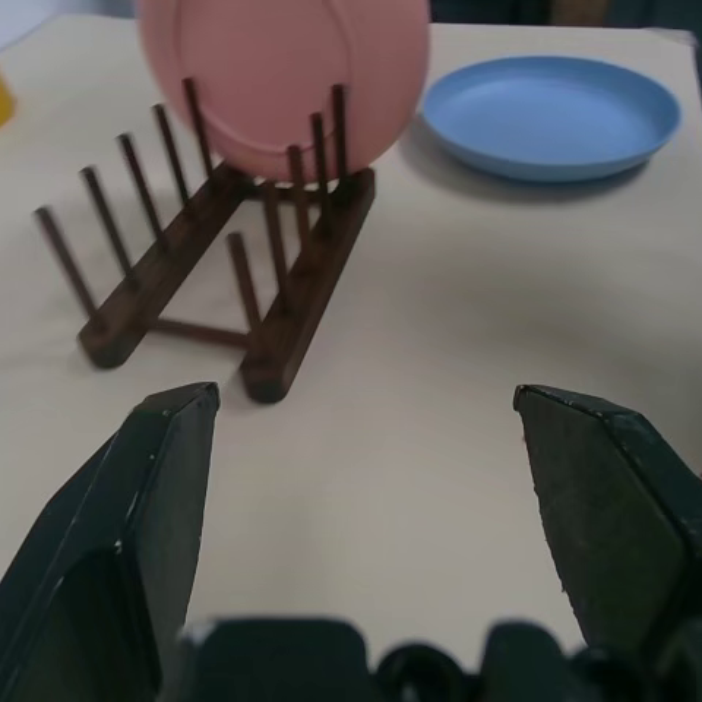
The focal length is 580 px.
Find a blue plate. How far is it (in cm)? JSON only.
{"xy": [552, 114], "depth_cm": 46.1}
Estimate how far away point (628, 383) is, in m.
0.282
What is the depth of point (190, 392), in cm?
9.2
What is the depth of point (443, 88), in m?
0.482
